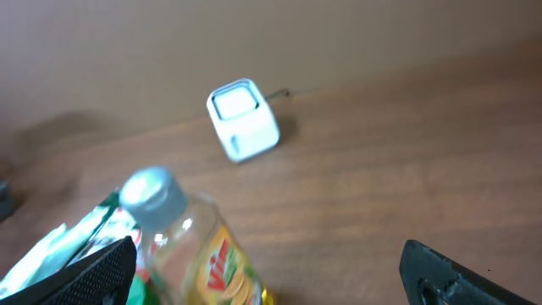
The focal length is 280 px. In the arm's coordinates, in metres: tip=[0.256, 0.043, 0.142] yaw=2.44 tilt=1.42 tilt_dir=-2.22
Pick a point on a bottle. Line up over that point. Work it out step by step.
Bottle: pixel (195, 246)
Spot straight below the gripper: below the image
Error right in the image ≈ -0.057 m
Error up in the image ≈ 0.043 m
Image right, in the arm's axes = (cos(yaw), sin(yaw)) = (cos(2.44), sin(2.44)) = (-0.764, 0.645)
Image up, in the arm's axes = (-sin(yaw), cos(yaw)) = (-0.645, -0.764)
Move = error right × image right + error up × image up = -0.057 × (-0.764, 0.645) + 0.043 × (-0.645, -0.764) = (0.016, -0.070) m
Goal = tip + move = (0.256, 0.043) + (0.016, -0.070) = (0.272, -0.027) m
Length of the move = √(0.016² + (-0.070)²) = 0.072 m
Lined up already (within 0.02 m)? 0.072 ≥ 0.02, so no
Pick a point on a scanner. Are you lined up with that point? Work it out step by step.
Scanner: pixel (243, 120)
Spot straight below the gripper: below the image
Error right in the image ≈ -0.075 m
Error up in the image ≈ 0.328 m
Image right, in the arm's axes = (cos(yaw), sin(yaw)) = (cos(2.44), sin(2.44)) = (-0.764, 0.645)
Image up, in the arm's axes = (-sin(yaw), cos(yaw)) = (-0.645, -0.764)
Move = error right × image right + error up × image up = -0.075 × (-0.764, 0.645) + 0.328 × (-0.645, -0.764) = (-0.154, -0.299) m
Goal = tip + move = (0.256, 0.043) + (-0.154, -0.299) = (0.102, -0.256) m
Length of the move = √((-0.154)² + (-0.299)²) = 0.336 m
Lined up (within 0.02 m)? 0.336 ≥ 0.02, so no
